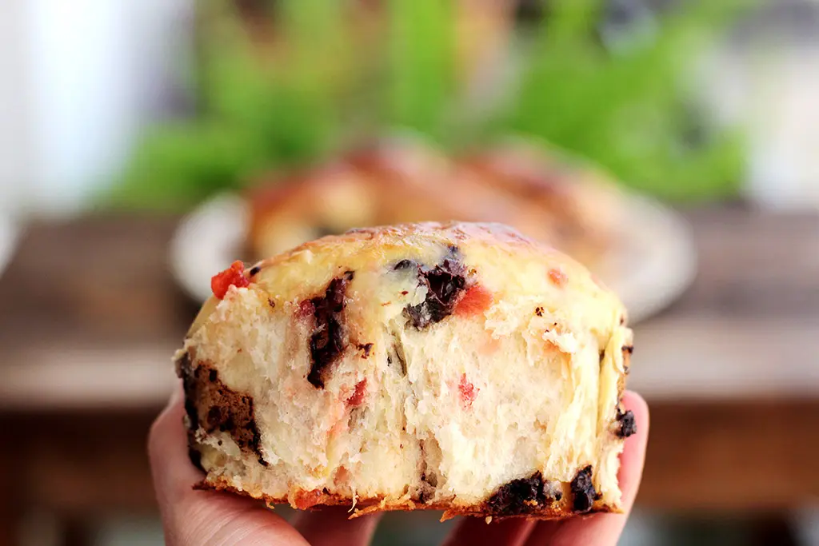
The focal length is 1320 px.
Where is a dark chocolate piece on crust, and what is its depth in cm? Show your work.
Location: (216, 408)
Edges: (177, 361), (265, 465)
Size in pixels = sqrt((265 - 177)^2 + (465 - 361)^2) = 136 px
True size ≈ 2.8 cm
Distance from the camera = focal length * true size / size in pixels = 1320 * 2.8 / 136 = 27.2 cm
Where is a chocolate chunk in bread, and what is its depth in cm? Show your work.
Location: (328, 329)
Edges: (316, 386), (338, 276)
Size in pixels = sqrt((338 - 316)^2 + (386 - 276)^2) = 112 px
True size ≈ 2.2 cm
Distance from the camera = focal length * true size / size in pixels = 1320 * 2.2 / 112 = 25.9 cm
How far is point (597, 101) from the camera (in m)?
0.814
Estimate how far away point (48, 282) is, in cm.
60.2
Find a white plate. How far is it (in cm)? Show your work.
Location: (625, 269)
Edges: (170, 244), (694, 261)
Size in pixels = sqrt((694 - 170)^2 + (261 - 244)^2) = 524 px
True size ≈ 23.2 cm
Distance from the camera = focal length * true size / size in pixels = 1320 * 23.2 / 524 = 58.4 cm
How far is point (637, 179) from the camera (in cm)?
81.8
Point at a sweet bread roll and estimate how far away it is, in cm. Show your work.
Location: (411, 377)
Edges: (178, 371), (621, 380)
Size in pixels = sqrt((621 - 178)^2 + (380 - 371)^2) = 443 px
True size ≈ 8.9 cm
Distance from the camera = focal length * true size / size in pixels = 1320 * 8.9 / 443 = 26.5 cm
